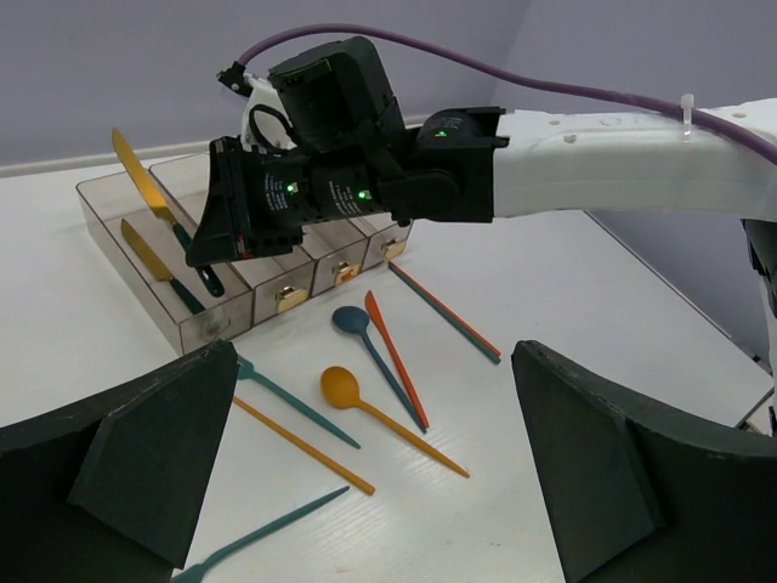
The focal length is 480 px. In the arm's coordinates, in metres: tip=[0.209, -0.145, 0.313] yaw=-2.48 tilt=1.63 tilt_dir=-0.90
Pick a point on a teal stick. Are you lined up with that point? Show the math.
Teal stick: at (247, 373)
Going straight down, the gripper lands at: (292, 577)
Offset right in the picture ≈ -0.069 m
Offset up in the picture ≈ 0.175 m
Picture right, in the arm's axes = (cos(yaw), sin(yaw)) = (cos(-2.48), sin(-2.48)) = (-0.789, -0.614)
Picture up, in the arm's axes = (-sin(yaw), cos(yaw)) = (0.614, -0.789)
Move = offset right × picture right + offset up × picture up = -0.069 × (-0.789, -0.614) + 0.175 × (0.614, -0.789) = (0.162, -0.096) m
New position = tip + move = (0.209, -0.145) + (0.162, -0.096) = (0.371, -0.241) m
Distance to move = √(0.162² + (-0.096)²) = 0.188 m
Lined up (within 0.02 m)? 0.188 ≥ 0.02, so no
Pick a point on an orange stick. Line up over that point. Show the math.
Orange stick: at (370, 303)
Going straight down, the gripper lands at: (292, 577)
Offset right in the picture ≈ 0.054 m
Offset up in the picture ≈ 0.294 m
Picture right, in the arm's axes = (cos(yaw), sin(yaw)) = (cos(-2.48), sin(-2.48)) = (-0.789, -0.614)
Picture up, in the arm's axes = (-sin(yaw), cos(yaw)) = (0.614, -0.789)
Move = offset right × picture right + offset up × picture up = 0.054 × (-0.789, -0.614) + 0.294 × (0.614, -0.789) = (0.138, -0.265) m
New position = tip + move = (0.209, -0.145) + (0.138, -0.265) = (0.347, -0.410) m
Distance to move = √(0.138² + (-0.265)²) = 0.299 m
Already lined up (within 0.02 m)? 0.299 ≥ 0.02, so no
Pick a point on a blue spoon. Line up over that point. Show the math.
Blue spoon: at (349, 318)
Going straight down, the gripper lands at: (292, 577)
Offset right in the picture ≈ 0.028 m
Offset up in the picture ≈ 0.259 m
Picture right, in the arm's axes = (cos(yaw), sin(yaw)) = (cos(-2.48), sin(-2.48)) = (-0.789, -0.614)
Picture up, in the arm's axes = (-sin(yaw), cos(yaw)) = (0.614, -0.789)
Move = offset right × picture right + offset up × picture up = 0.028 × (-0.789, -0.614) + 0.259 × (0.614, -0.789) = (0.137, -0.222) m
New position = tip + move = (0.209, -0.145) + (0.137, -0.222) = (0.346, -0.367) m
Distance to move = √(0.137² + (-0.222)²) = 0.261 m
Already lined up (within 0.02 m)? 0.261 ≥ 0.02, so no
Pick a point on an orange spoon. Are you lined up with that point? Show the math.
Orange spoon: at (338, 383)
Going straight down, the gripper lands at: (292, 577)
Offset right in the picture ≈ 0.022 m
Offset up in the picture ≈ 0.173 m
Picture right, in the arm's axes = (cos(yaw), sin(yaw)) = (cos(-2.48), sin(-2.48)) = (-0.789, -0.614)
Picture up, in the arm's axes = (-sin(yaw), cos(yaw)) = (0.614, -0.789)
Move = offset right × picture right + offset up × picture up = 0.022 × (-0.789, -0.614) + 0.173 × (0.614, -0.789) = (0.089, -0.150) m
New position = tip + move = (0.209, -0.145) + (0.089, -0.150) = (0.298, -0.295) m
Distance to move = √(0.089² + (-0.150)²) = 0.174 m
Lined up (within 0.02 m)? 0.174 ≥ 0.02, so no
